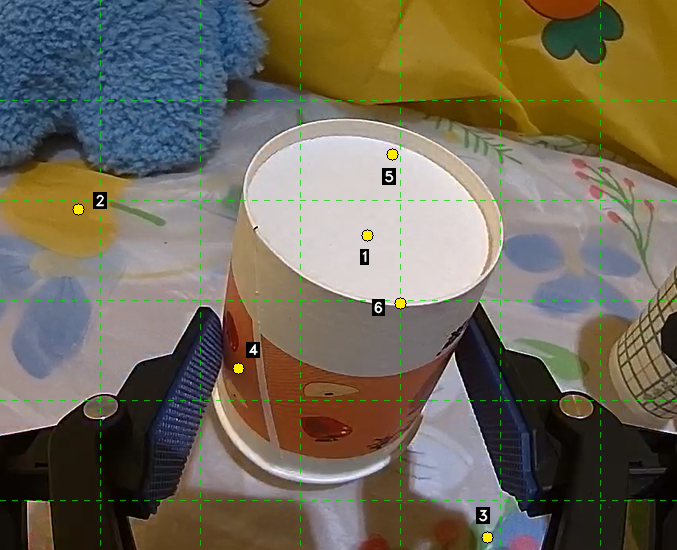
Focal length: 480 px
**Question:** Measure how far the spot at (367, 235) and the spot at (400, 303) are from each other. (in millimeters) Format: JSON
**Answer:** {"result_mm": 16}

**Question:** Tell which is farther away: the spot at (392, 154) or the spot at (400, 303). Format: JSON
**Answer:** {"result": "spot at (392, 154)"}

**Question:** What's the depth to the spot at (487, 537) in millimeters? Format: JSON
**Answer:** {"result_mm": 147}

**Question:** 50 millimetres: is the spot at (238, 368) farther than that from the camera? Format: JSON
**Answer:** {"result": true}

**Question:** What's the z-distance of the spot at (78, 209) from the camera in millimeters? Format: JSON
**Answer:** {"result_mm": 194}

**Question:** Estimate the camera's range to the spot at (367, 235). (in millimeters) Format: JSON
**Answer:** {"result_mm": 88}

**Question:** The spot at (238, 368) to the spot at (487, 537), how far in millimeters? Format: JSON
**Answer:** {"result_mm": 112}

